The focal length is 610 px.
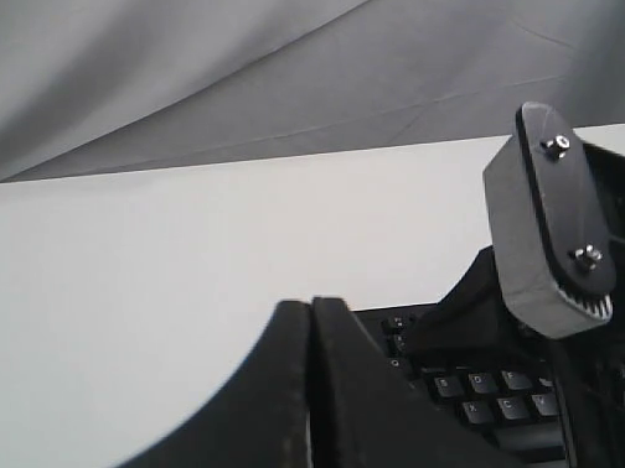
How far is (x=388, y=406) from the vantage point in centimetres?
7.9

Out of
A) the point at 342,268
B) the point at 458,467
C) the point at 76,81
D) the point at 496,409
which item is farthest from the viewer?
the point at 76,81

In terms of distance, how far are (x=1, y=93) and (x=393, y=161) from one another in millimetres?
625

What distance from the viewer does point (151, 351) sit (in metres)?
0.409

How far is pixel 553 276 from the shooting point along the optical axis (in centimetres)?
17.4

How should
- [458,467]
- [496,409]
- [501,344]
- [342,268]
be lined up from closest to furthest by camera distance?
1. [458,467]
2. [501,344]
3. [496,409]
4. [342,268]

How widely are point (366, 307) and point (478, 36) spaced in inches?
28.00

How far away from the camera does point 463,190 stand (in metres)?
0.569

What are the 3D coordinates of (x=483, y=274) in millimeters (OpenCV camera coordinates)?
(72, 17, 262)

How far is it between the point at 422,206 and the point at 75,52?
61.3cm

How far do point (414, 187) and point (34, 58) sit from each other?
2.052ft

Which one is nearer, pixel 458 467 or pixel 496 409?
pixel 458 467

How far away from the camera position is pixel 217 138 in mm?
1023

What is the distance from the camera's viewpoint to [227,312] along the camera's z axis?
0.439 m

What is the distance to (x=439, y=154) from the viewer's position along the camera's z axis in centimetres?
62.9

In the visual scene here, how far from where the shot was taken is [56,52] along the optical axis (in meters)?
0.883

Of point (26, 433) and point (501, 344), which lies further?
point (26, 433)

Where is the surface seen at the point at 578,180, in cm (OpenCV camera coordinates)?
(8.4, -1.7, 19.5)

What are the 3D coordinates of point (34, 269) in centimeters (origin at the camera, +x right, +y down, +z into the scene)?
(-22.2, 2.8, 49.0)

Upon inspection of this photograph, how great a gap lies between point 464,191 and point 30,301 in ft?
1.241

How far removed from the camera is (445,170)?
600mm

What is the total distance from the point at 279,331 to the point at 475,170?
1.739 ft
